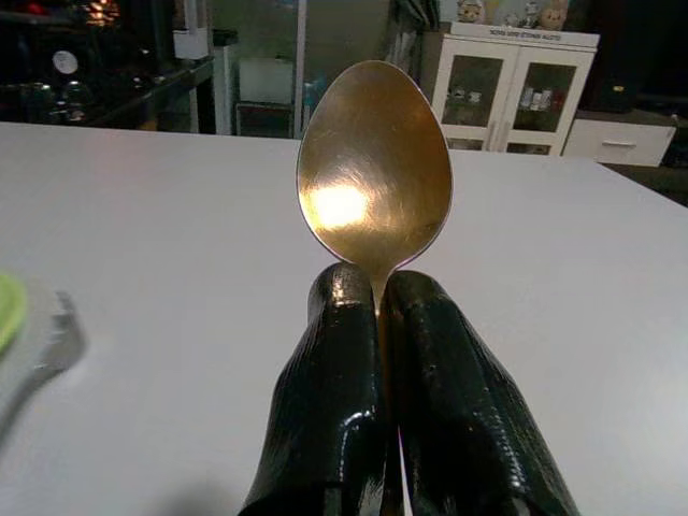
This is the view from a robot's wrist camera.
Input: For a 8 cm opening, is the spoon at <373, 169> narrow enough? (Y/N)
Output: Y
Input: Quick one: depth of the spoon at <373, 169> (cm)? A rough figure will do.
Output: 12 cm
